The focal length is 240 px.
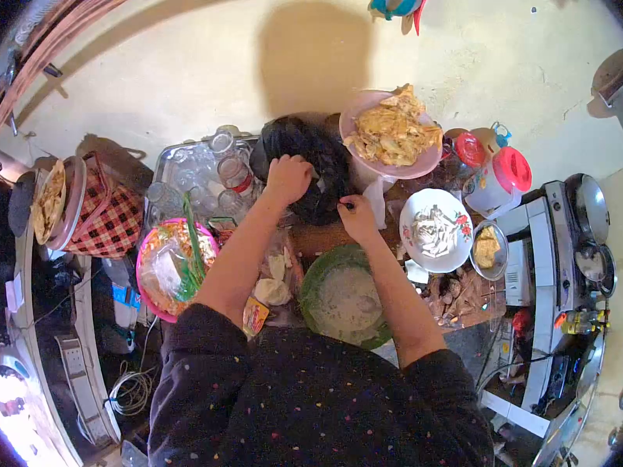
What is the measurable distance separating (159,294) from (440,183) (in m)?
0.826

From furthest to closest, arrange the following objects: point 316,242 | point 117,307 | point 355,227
point 117,307
point 316,242
point 355,227

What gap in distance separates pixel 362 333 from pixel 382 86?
586 millimetres

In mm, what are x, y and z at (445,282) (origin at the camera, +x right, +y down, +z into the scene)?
(368, 134, 574)

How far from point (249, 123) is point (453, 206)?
0.603 m

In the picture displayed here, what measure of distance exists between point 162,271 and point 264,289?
0.250 metres

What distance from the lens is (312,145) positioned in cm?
55.5

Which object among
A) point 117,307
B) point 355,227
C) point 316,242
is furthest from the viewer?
point 117,307

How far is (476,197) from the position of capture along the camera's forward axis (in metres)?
0.563

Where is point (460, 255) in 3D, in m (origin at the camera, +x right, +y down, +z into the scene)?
(0.374, 0.055, 0.517)

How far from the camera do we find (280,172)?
0.452m

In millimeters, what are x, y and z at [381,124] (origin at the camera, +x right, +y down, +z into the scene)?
(132, -206, 406)

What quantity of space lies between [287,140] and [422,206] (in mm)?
376

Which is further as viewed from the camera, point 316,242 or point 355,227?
point 316,242

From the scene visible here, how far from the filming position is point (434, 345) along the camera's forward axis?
0.313 meters

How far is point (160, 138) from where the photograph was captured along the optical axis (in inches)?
24.63

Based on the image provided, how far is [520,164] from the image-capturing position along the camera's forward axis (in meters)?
0.416

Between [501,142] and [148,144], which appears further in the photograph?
[148,144]

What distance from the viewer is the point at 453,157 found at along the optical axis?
1.930 feet

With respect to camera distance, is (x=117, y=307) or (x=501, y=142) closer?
(x=501, y=142)

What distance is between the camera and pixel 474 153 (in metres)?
0.536

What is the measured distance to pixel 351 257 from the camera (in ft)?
1.927

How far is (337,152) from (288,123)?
0.143 metres
